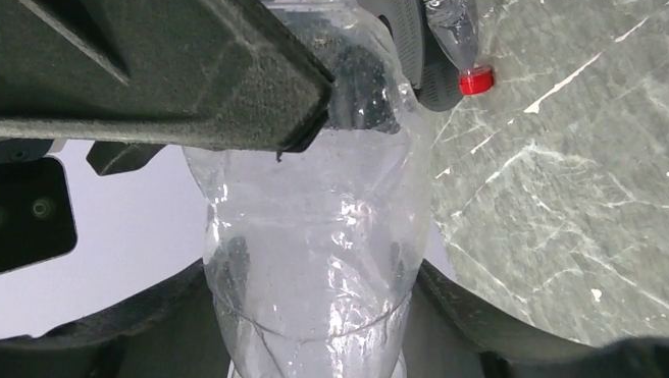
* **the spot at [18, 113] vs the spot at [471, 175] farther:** the spot at [471, 175]
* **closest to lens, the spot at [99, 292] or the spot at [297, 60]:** the spot at [297, 60]
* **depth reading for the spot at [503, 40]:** 42.9 cm
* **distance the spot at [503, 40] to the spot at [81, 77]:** 42.6 cm
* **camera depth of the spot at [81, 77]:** 7.9 cm
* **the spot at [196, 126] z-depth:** 7.2 cm
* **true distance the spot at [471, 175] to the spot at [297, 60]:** 50.3 cm
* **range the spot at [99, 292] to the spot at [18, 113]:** 56.1 cm
